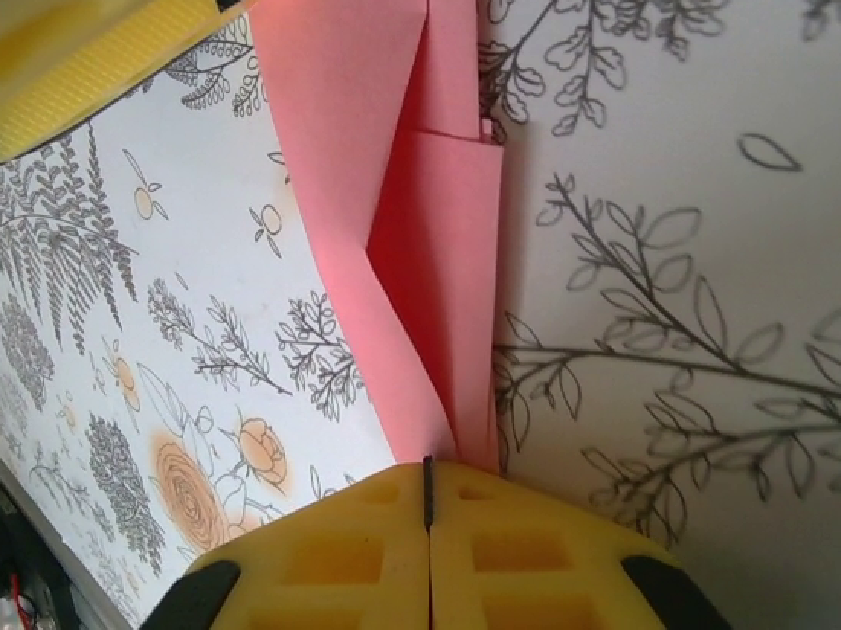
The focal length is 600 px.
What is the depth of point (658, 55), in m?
0.06
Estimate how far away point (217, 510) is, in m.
0.16
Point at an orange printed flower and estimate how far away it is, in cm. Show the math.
Pixel: (261, 450)
Edges: (245, 421), (280, 482)
Span in the image = sqrt((280 - 245)^2 + (482 - 421)^2) = 70 px
Actual span ≈ 1.6 cm
Depth = focal length * actual span / span in the image = 600 * 1.6 / 70 = 13.7 cm
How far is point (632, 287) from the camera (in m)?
0.07
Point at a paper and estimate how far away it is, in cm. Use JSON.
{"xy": [364, 34], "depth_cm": 8.1}
